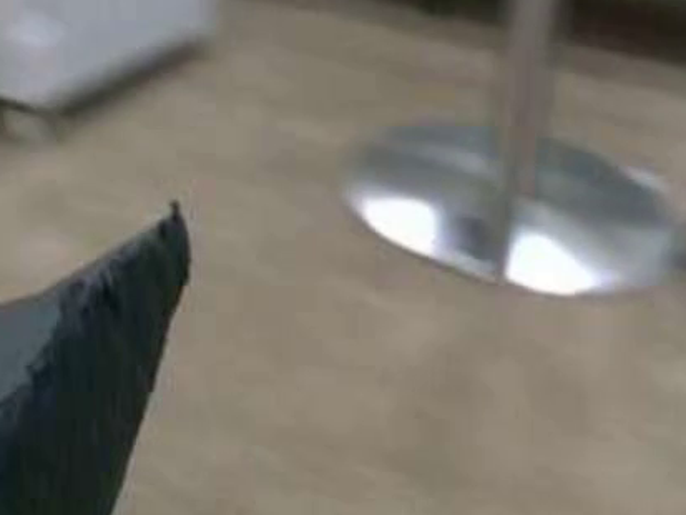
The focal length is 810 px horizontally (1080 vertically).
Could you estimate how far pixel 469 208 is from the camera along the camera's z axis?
48.42 inches

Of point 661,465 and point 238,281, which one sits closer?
point 661,465

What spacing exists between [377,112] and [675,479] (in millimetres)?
904

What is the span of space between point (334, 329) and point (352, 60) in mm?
940

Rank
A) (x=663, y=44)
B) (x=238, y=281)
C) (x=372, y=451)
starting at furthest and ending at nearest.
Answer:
(x=663, y=44) > (x=238, y=281) > (x=372, y=451)

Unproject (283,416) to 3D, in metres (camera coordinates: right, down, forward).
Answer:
(-0.058, 0.121, 0.843)

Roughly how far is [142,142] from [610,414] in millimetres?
828

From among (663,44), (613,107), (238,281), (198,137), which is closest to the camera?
(238,281)

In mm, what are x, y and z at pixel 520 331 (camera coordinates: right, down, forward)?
(225, 70, 999)

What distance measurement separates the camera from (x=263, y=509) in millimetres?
741

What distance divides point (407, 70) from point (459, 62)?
162mm

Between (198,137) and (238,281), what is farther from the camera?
(198,137)

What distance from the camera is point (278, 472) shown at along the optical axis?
781 millimetres

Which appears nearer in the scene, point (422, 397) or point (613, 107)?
point (422, 397)

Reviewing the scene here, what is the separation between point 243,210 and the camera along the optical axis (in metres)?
1.200

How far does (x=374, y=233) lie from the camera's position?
1180 millimetres

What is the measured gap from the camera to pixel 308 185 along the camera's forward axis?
128.3cm

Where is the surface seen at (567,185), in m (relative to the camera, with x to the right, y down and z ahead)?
(0.381, -0.092, 1.334)

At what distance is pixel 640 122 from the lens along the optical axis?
1.702 m

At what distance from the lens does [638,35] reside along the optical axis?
2.308 m

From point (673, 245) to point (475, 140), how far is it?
399 mm

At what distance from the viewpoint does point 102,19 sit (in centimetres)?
138.3

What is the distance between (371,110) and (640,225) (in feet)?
1.863
